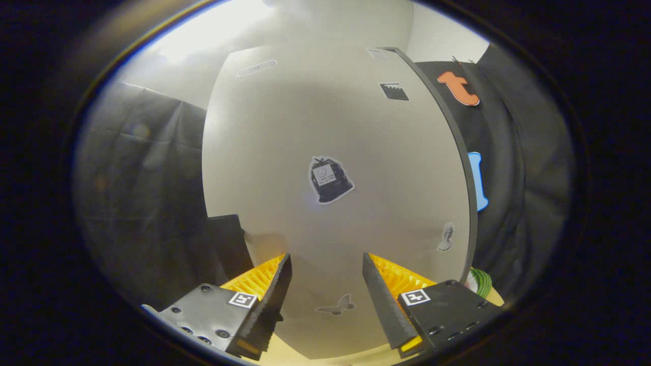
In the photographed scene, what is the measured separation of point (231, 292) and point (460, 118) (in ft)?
2.985

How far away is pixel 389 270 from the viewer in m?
0.109

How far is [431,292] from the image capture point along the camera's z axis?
6.3 centimetres

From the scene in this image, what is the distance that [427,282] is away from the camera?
0.081m

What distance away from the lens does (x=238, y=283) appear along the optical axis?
0.083m

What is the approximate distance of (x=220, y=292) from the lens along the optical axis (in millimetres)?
62

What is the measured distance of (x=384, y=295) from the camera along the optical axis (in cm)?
8.0

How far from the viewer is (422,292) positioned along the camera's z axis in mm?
65

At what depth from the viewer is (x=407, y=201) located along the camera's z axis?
0.174 meters

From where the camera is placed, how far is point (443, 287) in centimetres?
6.4

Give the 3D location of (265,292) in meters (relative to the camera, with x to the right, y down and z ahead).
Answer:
(-0.040, 0.073, 0.078)

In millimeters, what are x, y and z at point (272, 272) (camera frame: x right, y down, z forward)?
(-46, 75, 111)

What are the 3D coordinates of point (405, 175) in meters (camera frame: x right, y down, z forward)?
(0.086, -0.018, 0.176)

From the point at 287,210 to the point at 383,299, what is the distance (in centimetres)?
12.0
